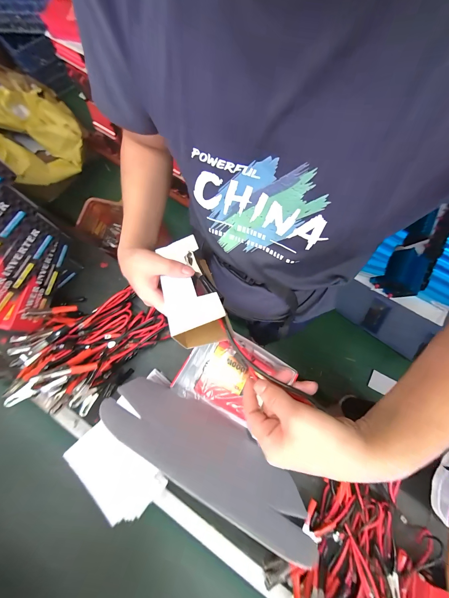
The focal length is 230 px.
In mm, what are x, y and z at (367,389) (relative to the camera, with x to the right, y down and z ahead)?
(841, 531, 1330)

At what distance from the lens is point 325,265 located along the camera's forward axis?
337 mm

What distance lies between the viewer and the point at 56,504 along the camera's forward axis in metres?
1.384

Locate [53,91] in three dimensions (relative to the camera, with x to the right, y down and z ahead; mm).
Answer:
(-1153, -1400, 1526)

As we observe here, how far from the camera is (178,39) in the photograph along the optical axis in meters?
0.174

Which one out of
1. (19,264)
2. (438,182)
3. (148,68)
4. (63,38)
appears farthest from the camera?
(63,38)

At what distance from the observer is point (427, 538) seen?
538mm

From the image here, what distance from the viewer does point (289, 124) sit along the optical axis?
0.590ft

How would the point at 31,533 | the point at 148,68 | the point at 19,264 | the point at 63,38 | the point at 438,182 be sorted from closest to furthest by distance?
the point at 438,182
the point at 148,68
the point at 19,264
the point at 63,38
the point at 31,533

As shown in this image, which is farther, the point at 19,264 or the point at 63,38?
the point at 63,38

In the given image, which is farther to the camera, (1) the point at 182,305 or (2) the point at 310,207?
(1) the point at 182,305

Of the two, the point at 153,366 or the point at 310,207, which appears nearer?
the point at 310,207

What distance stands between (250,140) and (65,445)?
2.089 m

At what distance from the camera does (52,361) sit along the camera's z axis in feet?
1.789

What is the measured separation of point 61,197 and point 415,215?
1.744 metres

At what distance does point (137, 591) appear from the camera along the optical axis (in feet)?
4.562

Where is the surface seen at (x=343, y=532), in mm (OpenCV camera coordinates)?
(280, 549, 531)

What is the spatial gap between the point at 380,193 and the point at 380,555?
0.784 m

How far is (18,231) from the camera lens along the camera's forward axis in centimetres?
47.1

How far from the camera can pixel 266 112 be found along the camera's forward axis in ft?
0.590

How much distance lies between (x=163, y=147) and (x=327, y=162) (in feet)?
1.060

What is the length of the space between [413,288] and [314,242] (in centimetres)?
125.2

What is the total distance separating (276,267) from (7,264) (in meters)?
0.558
